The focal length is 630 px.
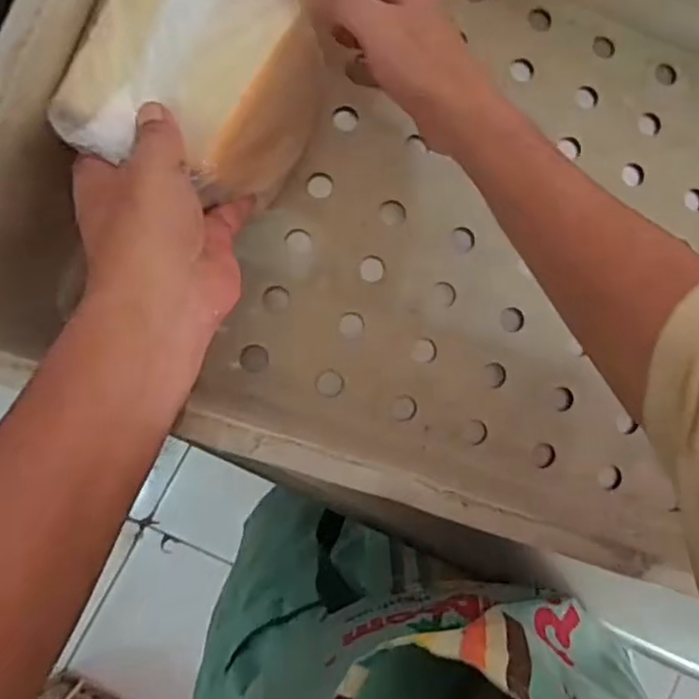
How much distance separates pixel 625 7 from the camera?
441 mm

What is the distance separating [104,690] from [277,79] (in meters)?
1.377

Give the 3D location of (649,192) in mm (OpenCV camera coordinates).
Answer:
(250, -132, 483)

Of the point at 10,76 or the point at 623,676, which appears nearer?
the point at 10,76

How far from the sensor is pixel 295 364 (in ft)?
1.596

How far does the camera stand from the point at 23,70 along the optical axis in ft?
1.180

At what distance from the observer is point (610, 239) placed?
0.290 meters

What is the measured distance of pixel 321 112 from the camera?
0.478 m

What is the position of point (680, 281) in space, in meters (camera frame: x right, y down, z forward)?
(0.158, -0.033, 0.277)

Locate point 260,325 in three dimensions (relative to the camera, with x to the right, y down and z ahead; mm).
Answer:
(-62, -21, 486)

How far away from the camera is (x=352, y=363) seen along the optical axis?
0.487 meters

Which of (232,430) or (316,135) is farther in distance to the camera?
(316,135)

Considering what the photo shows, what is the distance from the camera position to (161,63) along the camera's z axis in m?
0.371

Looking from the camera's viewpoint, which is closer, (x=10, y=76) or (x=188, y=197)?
(x=188, y=197)

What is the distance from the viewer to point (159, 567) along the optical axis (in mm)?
1442

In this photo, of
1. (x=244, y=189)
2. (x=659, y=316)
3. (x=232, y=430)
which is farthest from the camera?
(x=244, y=189)

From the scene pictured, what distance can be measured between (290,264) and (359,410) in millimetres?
121

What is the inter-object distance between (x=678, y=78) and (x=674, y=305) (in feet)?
1.030

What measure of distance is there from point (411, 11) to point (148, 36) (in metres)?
0.153

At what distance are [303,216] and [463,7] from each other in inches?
8.45

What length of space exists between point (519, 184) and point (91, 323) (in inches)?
8.40

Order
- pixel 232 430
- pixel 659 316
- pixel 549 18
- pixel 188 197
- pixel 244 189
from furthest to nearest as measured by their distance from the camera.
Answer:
1. pixel 549 18
2. pixel 244 189
3. pixel 232 430
4. pixel 188 197
5. pixel 659 316

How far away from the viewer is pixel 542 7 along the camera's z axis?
0.479 meters
